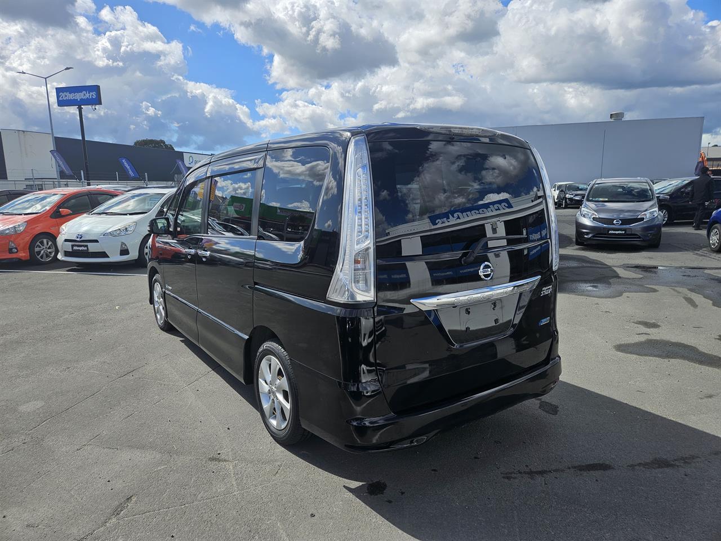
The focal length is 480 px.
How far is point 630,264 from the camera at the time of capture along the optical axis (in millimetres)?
9594

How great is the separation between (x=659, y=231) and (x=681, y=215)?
670 centimetres

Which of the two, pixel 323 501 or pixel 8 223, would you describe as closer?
pixel 323 501

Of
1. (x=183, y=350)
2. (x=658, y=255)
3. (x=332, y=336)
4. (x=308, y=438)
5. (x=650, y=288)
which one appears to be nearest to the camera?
(x=332, y=336)

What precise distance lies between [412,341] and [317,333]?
0.51 meters

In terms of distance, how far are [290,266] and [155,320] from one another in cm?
426

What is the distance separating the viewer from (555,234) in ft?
10.7

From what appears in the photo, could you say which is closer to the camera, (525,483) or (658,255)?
(525,483)

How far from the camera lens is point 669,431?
3.34 metres

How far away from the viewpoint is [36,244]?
1103 cm

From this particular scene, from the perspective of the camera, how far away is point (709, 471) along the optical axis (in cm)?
287

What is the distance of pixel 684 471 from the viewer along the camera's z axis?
288 centimetres

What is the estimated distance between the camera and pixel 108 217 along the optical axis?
34.7ft

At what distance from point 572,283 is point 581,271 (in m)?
1.11

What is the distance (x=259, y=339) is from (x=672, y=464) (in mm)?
2755

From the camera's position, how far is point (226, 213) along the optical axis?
3732 millimetres

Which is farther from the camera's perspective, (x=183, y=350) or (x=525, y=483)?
(x=183, y=350)

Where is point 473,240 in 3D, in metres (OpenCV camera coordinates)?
(0.63, -0.17, 2.67)

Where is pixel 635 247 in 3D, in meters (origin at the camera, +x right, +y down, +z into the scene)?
(6.71, -0.56, 11.65)

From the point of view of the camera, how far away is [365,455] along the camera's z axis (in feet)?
10.2

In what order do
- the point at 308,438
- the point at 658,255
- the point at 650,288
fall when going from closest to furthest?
the point at 308,438
the point at 650,288
the point at 658,255

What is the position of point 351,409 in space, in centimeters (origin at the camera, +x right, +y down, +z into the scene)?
(-5, 73, 249)

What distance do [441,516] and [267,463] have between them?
3.80 ft
